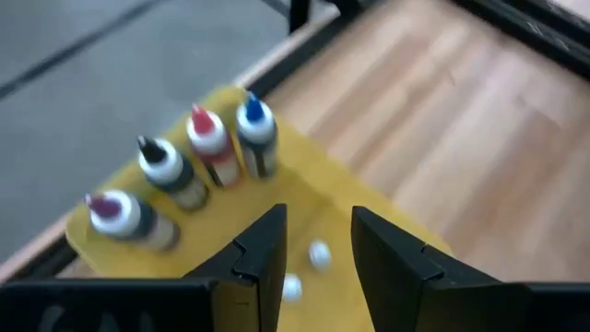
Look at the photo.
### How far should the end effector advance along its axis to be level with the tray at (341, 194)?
Roughly 18.7 centimetres.

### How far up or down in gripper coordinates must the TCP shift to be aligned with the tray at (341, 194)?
7.6 centimetres down.

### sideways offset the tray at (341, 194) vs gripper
3.5 centimetres to the right.

